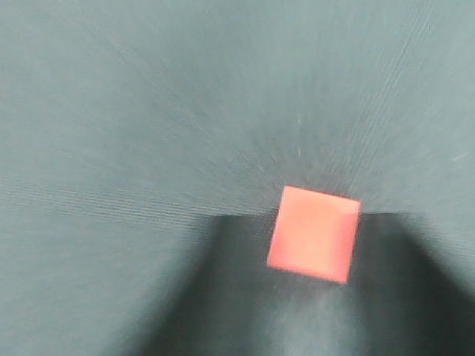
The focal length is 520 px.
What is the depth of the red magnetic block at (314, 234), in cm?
23.5
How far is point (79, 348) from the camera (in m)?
0.255
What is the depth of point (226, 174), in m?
0.286
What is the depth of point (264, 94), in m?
0.303
